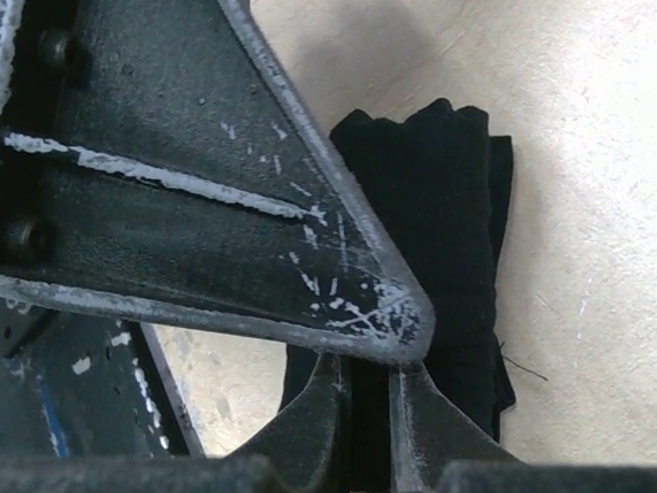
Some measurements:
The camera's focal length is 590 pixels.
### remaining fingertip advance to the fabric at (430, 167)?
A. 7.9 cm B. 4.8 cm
B.

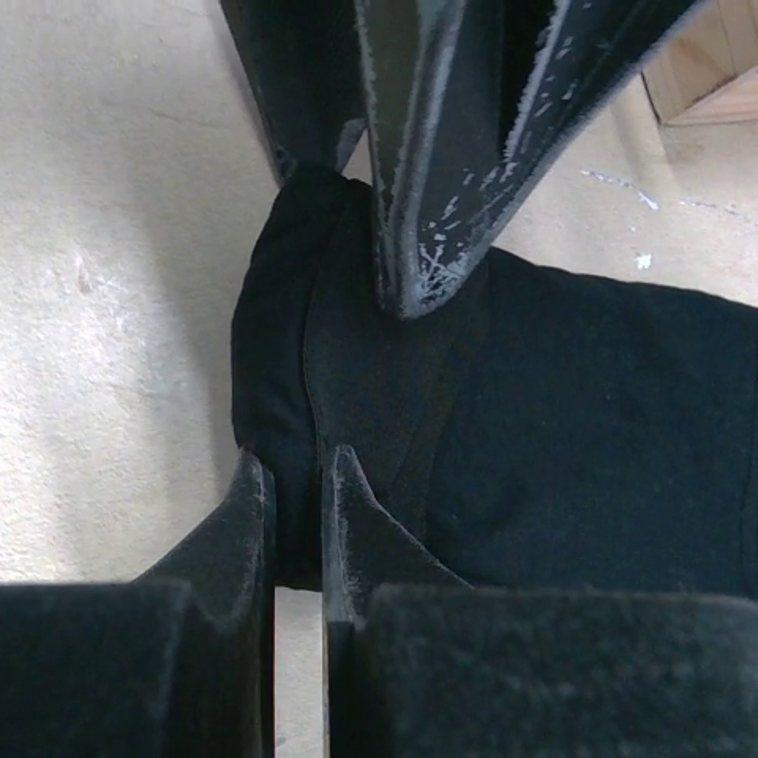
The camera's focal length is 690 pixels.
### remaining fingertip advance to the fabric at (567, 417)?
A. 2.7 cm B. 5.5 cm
A.

